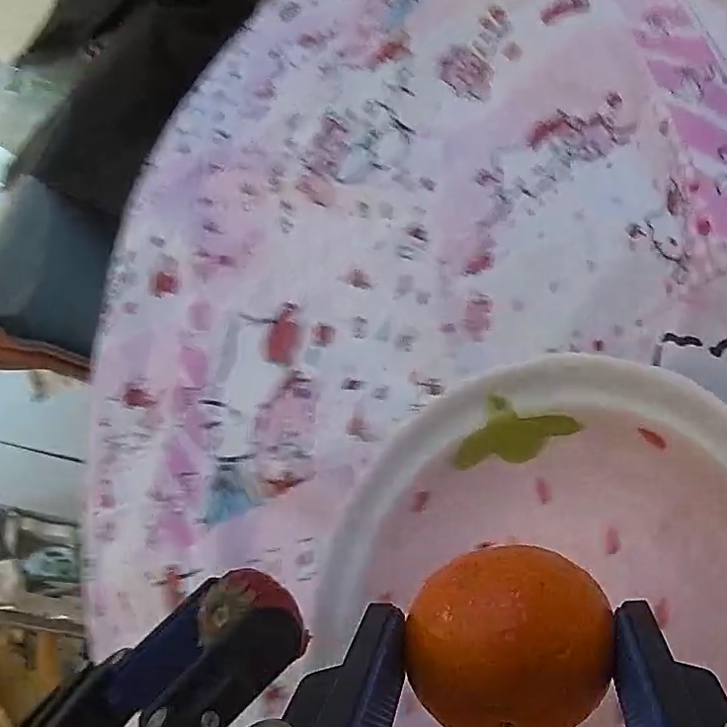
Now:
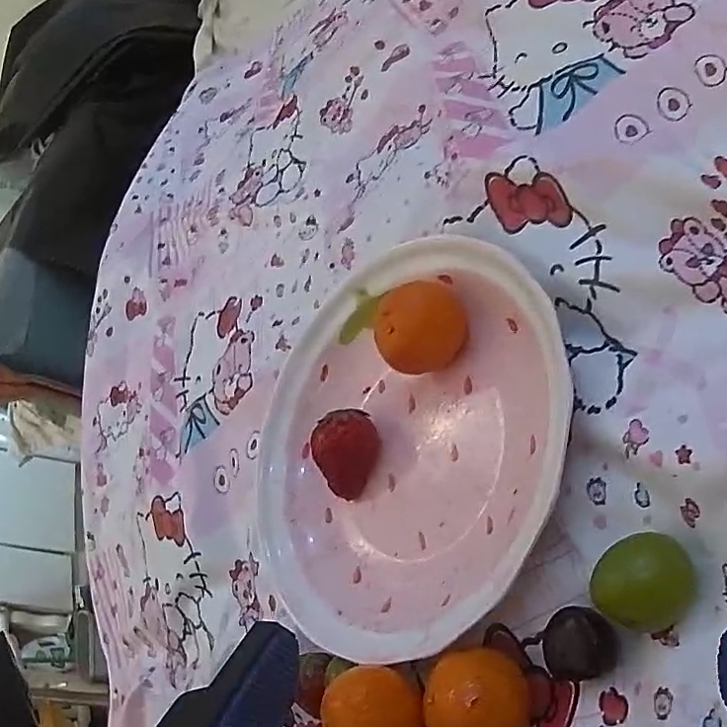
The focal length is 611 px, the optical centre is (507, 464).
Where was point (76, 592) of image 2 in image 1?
hidden
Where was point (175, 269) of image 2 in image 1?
[220, 240]
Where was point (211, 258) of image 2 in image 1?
[269, 238]
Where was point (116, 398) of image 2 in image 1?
[132, 398]
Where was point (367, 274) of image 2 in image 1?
[517, 381]
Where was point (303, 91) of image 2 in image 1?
[419, 29]
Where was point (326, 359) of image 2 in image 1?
[427, 483]
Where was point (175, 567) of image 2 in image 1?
hidden
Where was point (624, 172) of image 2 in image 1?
out of view
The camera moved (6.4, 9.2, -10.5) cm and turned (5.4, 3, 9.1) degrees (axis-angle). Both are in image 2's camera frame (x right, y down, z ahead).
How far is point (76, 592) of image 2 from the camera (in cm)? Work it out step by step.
Match in image 1: hidden, so can't triangulate
Depth by eye ≈ 205.7 cm
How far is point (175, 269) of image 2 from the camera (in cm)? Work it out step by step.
Match in image 1: (220, 240)
Lens distortion: too large to triangulate
Depth by eye ≈ 47.9 cm
